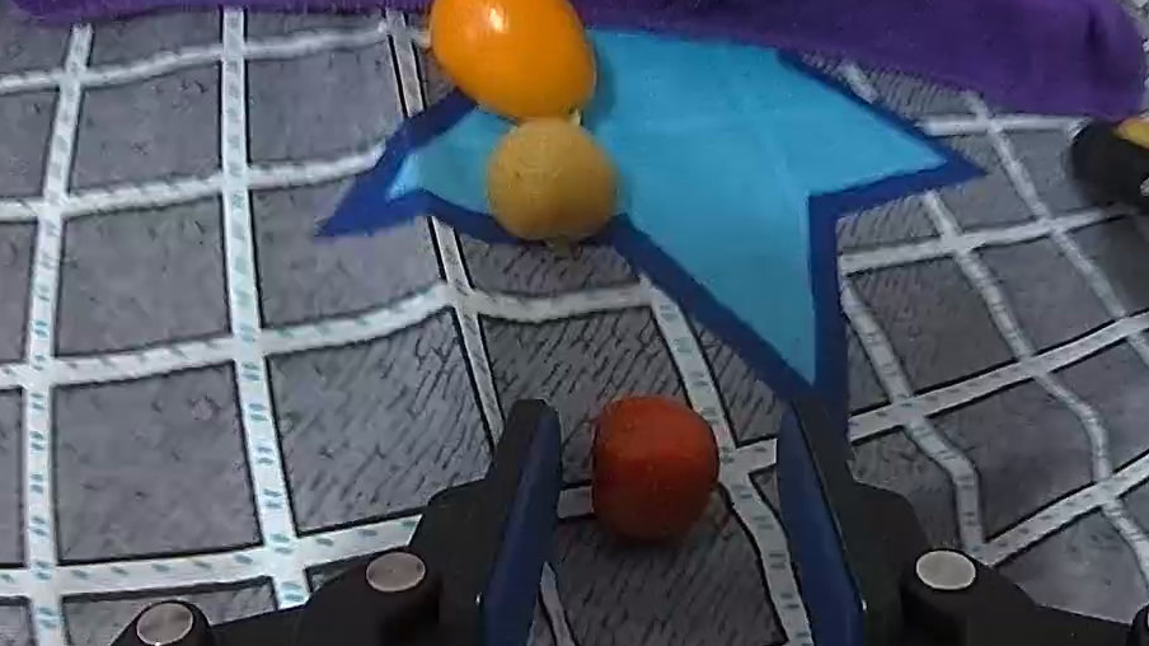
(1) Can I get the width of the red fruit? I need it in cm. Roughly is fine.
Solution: 2
